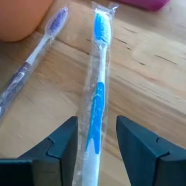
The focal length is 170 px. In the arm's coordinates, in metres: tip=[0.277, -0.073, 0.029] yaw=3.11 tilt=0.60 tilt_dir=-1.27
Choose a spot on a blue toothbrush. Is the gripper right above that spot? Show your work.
Blue toothbrush: pixel (97, 98)
Where the gripper would land: (105, 122)
Offset right in the image ≈ -0.007 m
Offset up in the image ≈ 0.021 m
Image right, in the arm's axes = (cos(yaw), sin(yaw)) = (cos(3.11), sin(3.11)) = (-1.000, 0.032)
Image up, in the arm's axes = (-sin(yaw), cos(yaw)) = (-0.032, -1.000)
Move = offset right × image right + offset up × image up = -0.007 × (-1.000, 0.032) + 0.021 × (-0.032, -1.000) = (0.006, -0.021) m
New position = tip + move = (0.277, -0.073) + (0.006, -0.021) = (0.283, -0.094) m
Length of the move = √(0.006² + (-0.021)²) = 0.022 m
Lined up (within 0.02 m)? 0.022 ≥ 0.02, so no
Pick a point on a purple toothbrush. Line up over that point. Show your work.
Purple toothbrush: pixel (21, 85)
Where the gripper would land: (105, 122)
Offset right in the image ≈ -0.081 m
Offset up in the image ≈ 0.036 m
Image right, in the arm's axes = (cos(yaw), sin(yaw)) = (cos(3.11), sin(3.11)) = (-1.000, 0.032)
Image up, in the arm's axes = (-sin(yaw), cos(yaw)) = (-0.032, -1.000)
Move = offset right × image right + offset up × image up = -0.081 × (-1.000, 0.032) + 0.036 × (-0.032, -1.000) = (0.080, -0.039) m
New position = tip + move = (0.277, -0.073) + (0.080, -0.039) = (0.357, -0.112) m
Length of the move = √(0.080² + (-0.039)²) = 0.089 m
Lined up before the move (within 0.02 m)? 0.089 ≥ 0.02, so no
